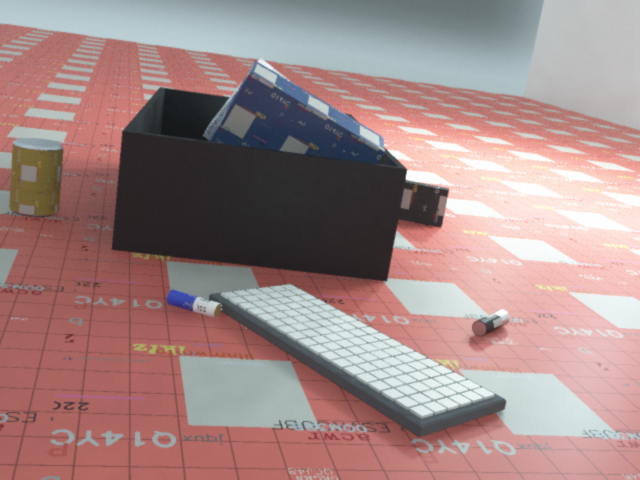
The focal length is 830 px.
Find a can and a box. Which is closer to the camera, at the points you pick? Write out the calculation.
Can: at (36, 177), depth ≈ 124.3 cm
Box: at (424, 203), depth ≈ 160.8 cm
Depths: 124.3 < 160.8
Closer to the camera: can
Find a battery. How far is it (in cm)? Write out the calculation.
Location: (194, 303)
Edge pixels: (168, 296), (220, 311)
Apparent size = sqrt((220 - 168)^2 + (311 - 296)^2) = 54 px
True size ≈ 6.7 cm
Depth = focal length * true size / apparent size = 830 * 6.7 / 54 = 103.0 cm
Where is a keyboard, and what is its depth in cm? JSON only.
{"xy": [361, 359], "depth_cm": 88.1}
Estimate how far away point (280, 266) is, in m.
1.198
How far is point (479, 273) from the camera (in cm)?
133.9
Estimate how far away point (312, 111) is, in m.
1.185
